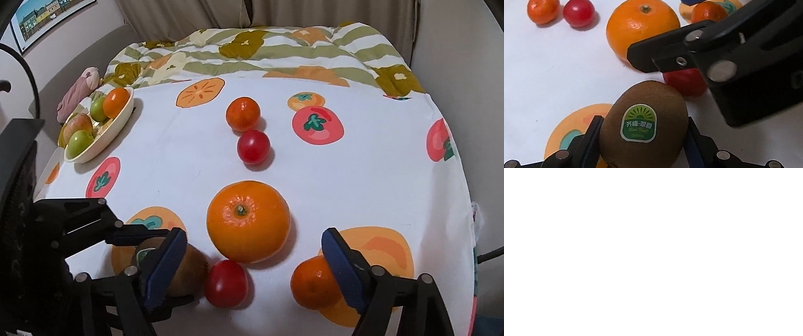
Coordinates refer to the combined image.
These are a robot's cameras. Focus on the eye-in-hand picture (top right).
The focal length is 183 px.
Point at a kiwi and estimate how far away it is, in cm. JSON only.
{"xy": [644, 129], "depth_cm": 8.6}
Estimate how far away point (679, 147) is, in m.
0.094
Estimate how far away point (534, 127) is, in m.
0.125
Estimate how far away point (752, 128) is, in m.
0.123
